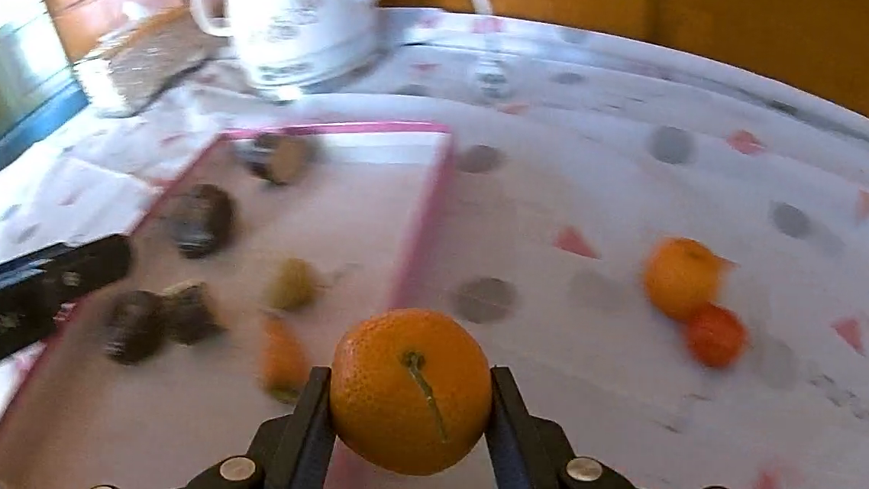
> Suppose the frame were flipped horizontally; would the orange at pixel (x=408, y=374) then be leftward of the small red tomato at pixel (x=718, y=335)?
no
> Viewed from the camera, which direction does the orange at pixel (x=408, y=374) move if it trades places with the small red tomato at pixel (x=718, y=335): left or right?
right
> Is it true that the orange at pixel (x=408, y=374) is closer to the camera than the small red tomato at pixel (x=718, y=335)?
yes
